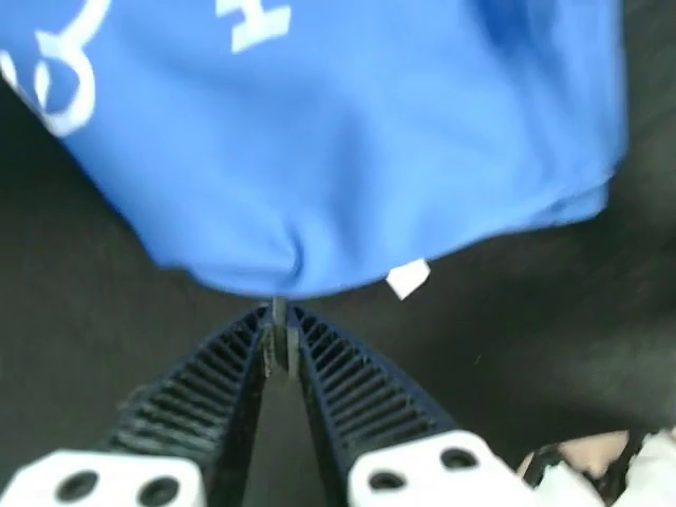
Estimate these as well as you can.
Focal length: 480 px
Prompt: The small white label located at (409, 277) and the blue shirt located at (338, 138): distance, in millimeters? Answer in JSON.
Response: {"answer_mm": 61}

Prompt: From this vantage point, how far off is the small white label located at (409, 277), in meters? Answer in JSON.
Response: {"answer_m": 0.19}

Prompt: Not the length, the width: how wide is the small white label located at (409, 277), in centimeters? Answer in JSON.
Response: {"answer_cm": 1}

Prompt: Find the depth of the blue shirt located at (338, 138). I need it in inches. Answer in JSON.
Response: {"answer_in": 7}

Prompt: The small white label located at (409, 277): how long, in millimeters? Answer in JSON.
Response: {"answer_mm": 17}

